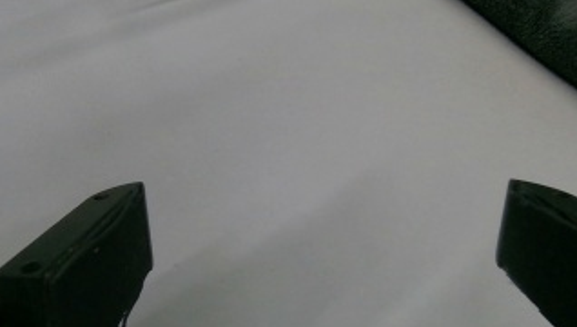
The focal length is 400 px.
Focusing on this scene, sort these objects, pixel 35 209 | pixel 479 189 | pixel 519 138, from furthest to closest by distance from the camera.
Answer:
pixel 519 138
pixel 479 189
pixel 35 209

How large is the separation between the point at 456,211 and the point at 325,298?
0.215 feet

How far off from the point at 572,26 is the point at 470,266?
15.3 cm

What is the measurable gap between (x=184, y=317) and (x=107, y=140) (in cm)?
7.2

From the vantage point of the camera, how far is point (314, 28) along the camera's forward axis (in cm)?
20.2

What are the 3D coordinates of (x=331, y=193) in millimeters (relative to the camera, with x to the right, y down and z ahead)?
(16, 11, 150)

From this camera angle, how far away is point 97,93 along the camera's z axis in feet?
0.517

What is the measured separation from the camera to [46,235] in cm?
6.7

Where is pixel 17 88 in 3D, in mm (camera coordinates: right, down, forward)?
(-107, -30, 153)

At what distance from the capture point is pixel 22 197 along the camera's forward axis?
130 mm

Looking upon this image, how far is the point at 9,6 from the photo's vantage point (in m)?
0.176

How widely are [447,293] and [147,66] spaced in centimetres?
14.9

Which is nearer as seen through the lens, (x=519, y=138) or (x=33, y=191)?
(x=33, y=191)

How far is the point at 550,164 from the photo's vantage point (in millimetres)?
177

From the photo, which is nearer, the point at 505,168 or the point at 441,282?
the point at 441,282

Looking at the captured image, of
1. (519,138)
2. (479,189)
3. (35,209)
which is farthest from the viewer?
(519,138)

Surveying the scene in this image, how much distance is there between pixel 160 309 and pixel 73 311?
0.060 metres

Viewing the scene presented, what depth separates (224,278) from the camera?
0.414 ft

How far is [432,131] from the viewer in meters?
0.177

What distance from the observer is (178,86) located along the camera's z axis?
0.167 metres

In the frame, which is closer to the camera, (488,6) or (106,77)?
(106,77)

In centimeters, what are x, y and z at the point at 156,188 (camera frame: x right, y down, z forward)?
(-4.7, 0.9, 14.0)

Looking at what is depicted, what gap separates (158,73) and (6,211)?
78mm
